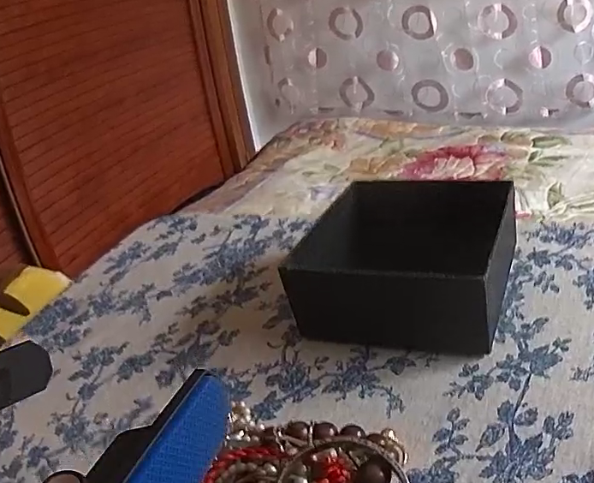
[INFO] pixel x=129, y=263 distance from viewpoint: 52.2 cm
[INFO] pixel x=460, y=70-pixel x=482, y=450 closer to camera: pixel x=482, y=450
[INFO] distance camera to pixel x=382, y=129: 151.2 cm
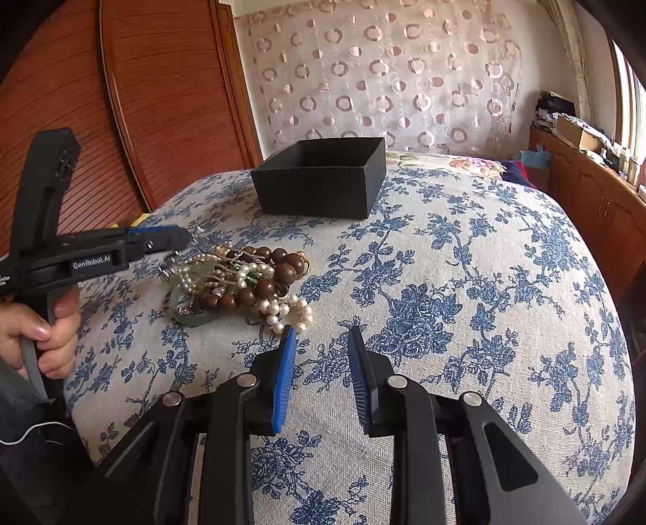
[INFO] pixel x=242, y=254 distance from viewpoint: 19.2 cm
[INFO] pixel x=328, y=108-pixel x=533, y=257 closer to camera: pixel x=533, y=257
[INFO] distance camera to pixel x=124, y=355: 15.8 cm
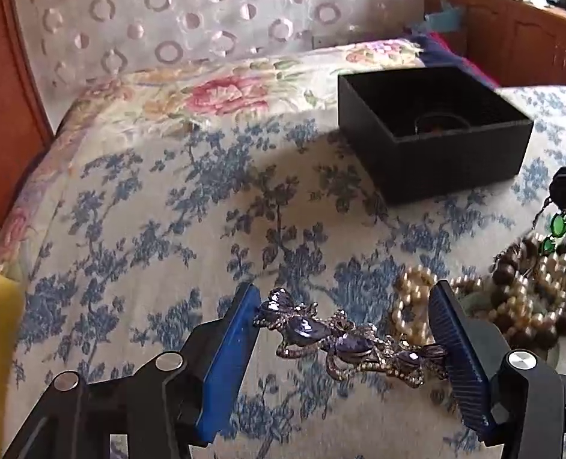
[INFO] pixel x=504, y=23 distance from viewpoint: 132.6 cm
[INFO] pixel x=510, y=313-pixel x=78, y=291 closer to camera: pixel x=510, y=313
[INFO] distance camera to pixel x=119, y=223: 28.6 cm
